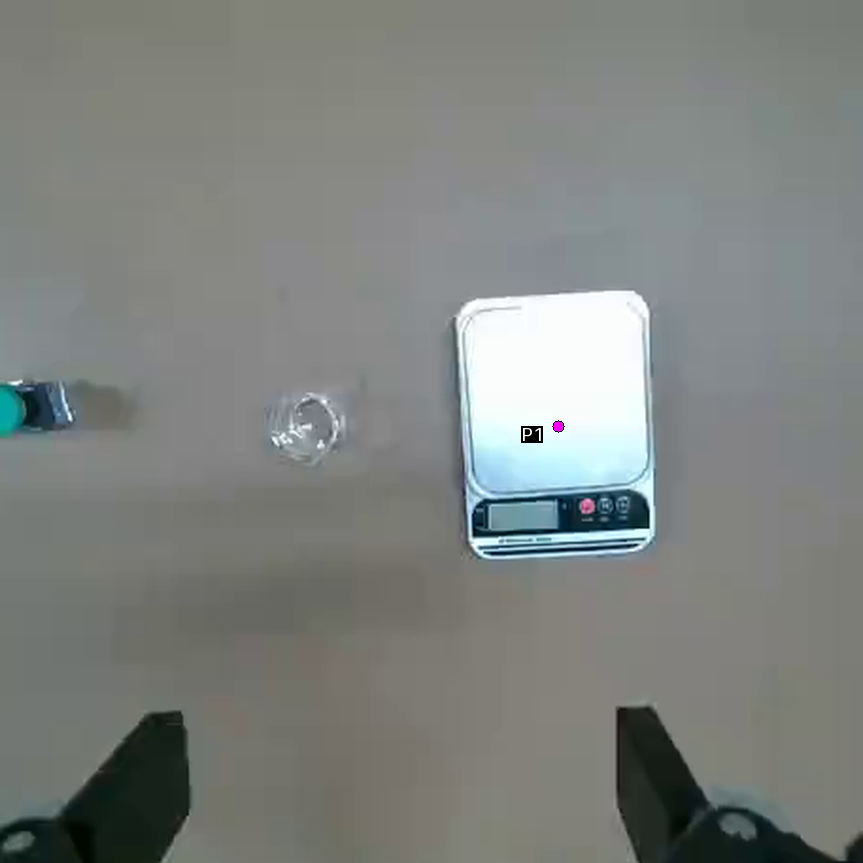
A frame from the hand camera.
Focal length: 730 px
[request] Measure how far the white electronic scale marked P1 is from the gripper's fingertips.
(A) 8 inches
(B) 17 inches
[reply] (B)
